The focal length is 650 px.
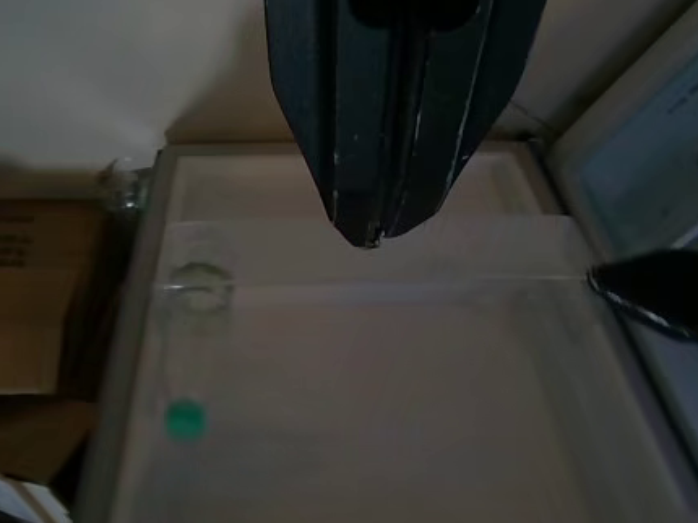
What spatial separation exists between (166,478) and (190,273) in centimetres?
20.9

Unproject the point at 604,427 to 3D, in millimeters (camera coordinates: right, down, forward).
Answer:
(228, 149, 575)

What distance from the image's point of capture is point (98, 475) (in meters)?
0.50

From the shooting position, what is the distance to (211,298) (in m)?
0.61

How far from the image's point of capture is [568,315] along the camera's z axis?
0.65 meters

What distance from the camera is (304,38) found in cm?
7.3

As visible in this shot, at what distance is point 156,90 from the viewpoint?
0.83m

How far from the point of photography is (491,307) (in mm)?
646

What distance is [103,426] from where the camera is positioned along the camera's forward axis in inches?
20.80

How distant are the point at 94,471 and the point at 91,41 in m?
0.52

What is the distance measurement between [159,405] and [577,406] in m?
0.38

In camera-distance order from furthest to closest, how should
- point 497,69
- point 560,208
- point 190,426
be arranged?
1. point 560,208
2. point 190,426
3. point 497,69

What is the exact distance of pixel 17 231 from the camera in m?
0.84

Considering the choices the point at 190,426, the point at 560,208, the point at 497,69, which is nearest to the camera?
the point at 497,69

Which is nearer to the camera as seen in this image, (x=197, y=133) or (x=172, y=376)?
(x=172, y=376)

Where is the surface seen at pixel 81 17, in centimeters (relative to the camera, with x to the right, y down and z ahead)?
(-31.2, -28.4, 75.7)

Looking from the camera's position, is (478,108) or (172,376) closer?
(478,108)

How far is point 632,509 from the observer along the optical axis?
53.0cm

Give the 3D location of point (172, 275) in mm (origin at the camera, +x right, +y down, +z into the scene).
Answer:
(-175, 14, 633)

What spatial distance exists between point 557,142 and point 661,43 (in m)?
0.17

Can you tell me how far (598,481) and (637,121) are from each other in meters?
0.49

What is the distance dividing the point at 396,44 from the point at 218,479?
474mm
